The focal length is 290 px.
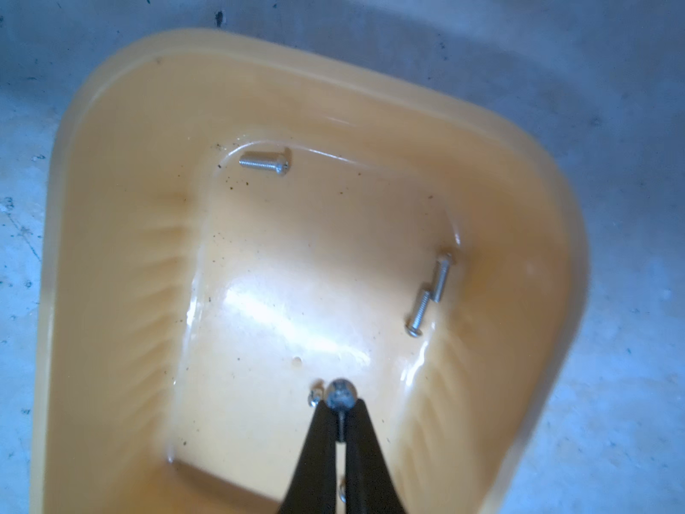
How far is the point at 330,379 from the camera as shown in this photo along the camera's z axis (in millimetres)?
164

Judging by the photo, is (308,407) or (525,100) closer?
(525,100)

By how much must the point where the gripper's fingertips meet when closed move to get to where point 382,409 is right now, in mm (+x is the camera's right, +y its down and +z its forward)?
(27, 31, 71)

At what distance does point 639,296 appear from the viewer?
0.15 meters

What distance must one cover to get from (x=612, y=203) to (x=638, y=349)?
0.07 meters

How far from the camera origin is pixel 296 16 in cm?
13.1

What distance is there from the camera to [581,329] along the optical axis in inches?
6.15

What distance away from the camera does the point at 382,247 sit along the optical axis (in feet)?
0.49

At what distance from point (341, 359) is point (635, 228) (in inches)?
6.17

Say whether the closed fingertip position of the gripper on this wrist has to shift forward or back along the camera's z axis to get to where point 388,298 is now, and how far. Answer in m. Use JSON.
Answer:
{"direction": "forward", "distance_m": 0.058}

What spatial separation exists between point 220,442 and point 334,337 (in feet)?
0.32

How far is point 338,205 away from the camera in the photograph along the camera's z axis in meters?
0.14

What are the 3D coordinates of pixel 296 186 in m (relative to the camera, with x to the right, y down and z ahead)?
(-0.024, -0.033, 0.144)

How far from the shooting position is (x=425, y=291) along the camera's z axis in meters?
0.15

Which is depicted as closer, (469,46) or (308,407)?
(469,46)

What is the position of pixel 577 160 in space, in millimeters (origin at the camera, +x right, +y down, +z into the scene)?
(110, -42, 141)

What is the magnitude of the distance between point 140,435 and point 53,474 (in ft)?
0.14

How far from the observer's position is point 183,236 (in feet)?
0.48

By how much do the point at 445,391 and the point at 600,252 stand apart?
0.10 m

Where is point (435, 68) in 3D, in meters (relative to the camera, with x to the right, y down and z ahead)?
(0.042, -0.081, 0.134)

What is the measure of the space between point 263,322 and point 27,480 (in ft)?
0.68

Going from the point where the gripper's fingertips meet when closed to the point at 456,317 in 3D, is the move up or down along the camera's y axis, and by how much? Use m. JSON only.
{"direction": "up", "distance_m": 0.020}

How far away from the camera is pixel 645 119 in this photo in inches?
5.42

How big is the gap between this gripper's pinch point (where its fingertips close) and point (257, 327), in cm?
7.7
